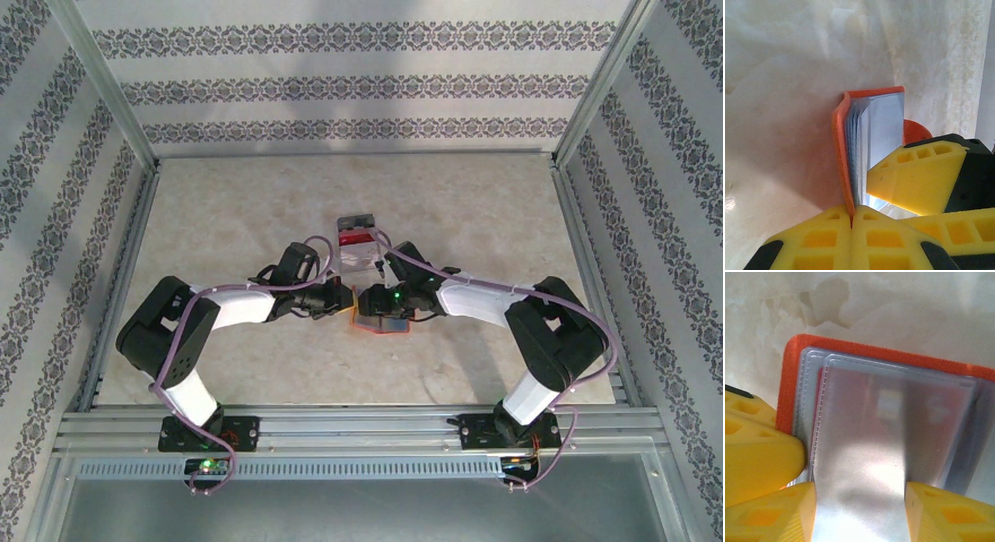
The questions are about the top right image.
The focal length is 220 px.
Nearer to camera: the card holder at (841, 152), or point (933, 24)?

the card holder at (841, 152)

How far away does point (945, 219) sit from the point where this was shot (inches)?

Roughly 3.6 in.

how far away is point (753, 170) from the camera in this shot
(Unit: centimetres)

I'd estimate 10.1 cm.

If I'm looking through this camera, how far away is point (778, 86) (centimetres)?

Point (778, 86) sits about 10.6 cm away.

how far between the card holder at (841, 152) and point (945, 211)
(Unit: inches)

About 4.3 in.

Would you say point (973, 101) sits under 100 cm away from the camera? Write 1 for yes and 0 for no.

1

